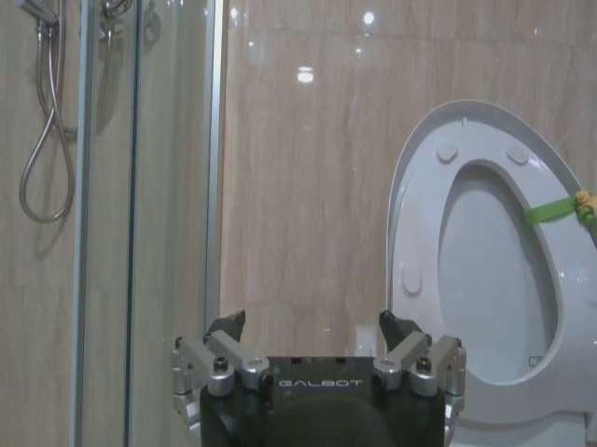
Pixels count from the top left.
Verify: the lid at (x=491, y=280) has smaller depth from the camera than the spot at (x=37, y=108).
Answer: Yes.
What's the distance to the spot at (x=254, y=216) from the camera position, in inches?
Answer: ~34.0 in.
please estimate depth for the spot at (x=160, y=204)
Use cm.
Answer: ~57.6 cm.
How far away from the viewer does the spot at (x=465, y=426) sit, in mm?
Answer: ~507 mm.
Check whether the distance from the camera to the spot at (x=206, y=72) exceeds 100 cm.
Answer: No.
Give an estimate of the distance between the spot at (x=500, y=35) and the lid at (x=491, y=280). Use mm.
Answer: ~597 mm.
